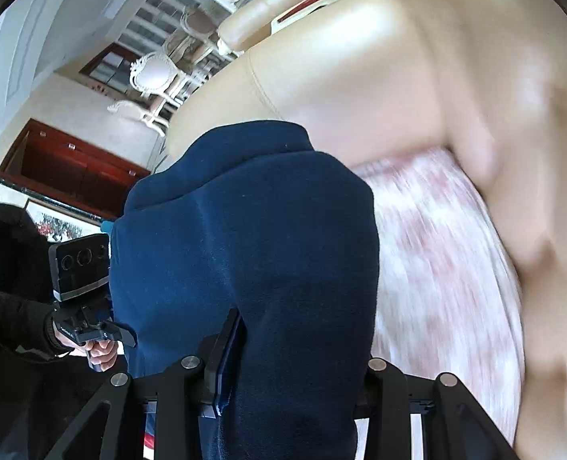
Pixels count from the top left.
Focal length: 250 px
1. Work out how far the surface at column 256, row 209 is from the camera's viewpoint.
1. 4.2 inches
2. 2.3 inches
1.
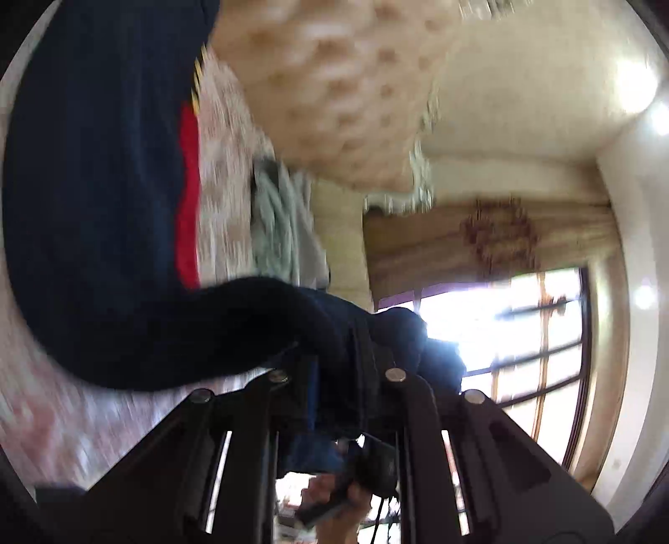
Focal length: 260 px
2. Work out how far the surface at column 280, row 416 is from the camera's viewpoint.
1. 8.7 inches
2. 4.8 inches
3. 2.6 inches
3.
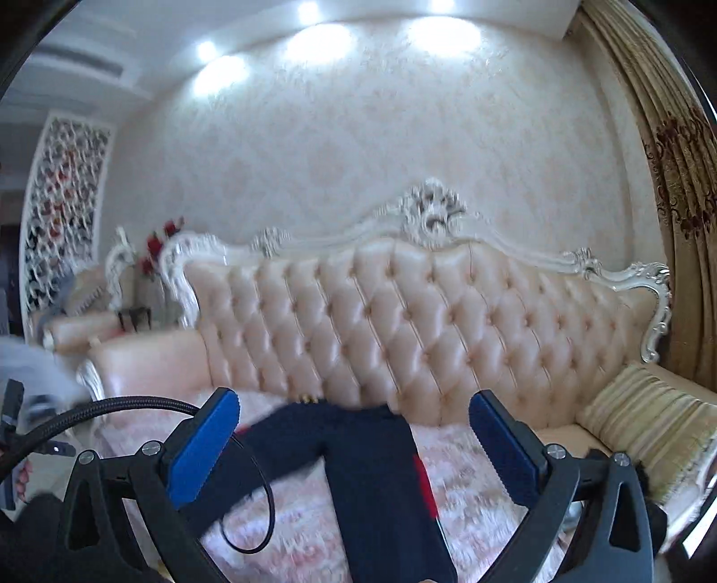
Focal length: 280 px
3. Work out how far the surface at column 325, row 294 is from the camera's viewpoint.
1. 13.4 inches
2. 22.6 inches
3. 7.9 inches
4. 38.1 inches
4.
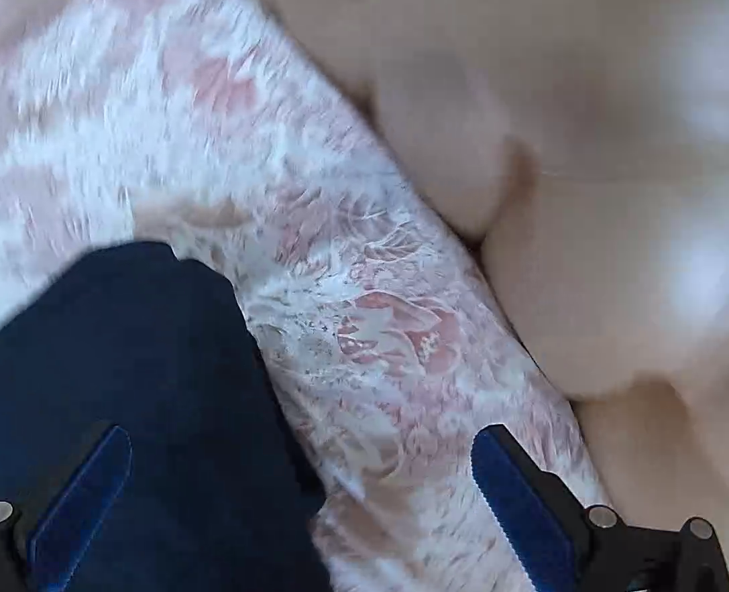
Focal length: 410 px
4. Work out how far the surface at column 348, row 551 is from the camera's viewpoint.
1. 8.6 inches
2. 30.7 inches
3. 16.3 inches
1.
